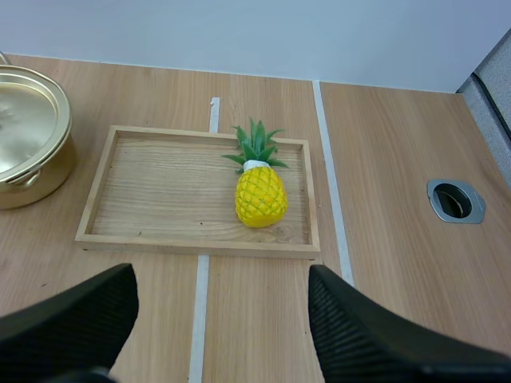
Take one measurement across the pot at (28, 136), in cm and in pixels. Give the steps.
Physical size ~ 14.9 cm
Edge pixels: (38, 73), (38, 200)
Size in the image = 200 - 73 = 127 px
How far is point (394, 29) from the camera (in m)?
0.445
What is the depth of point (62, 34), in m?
0.445
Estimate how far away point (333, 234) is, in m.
0.381
